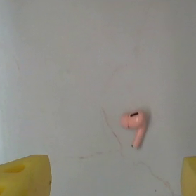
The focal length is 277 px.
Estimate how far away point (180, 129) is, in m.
0.240
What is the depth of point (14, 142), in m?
0.238
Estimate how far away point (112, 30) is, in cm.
25.3
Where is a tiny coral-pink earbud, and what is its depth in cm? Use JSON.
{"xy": [135, 124], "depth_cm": 22.9}
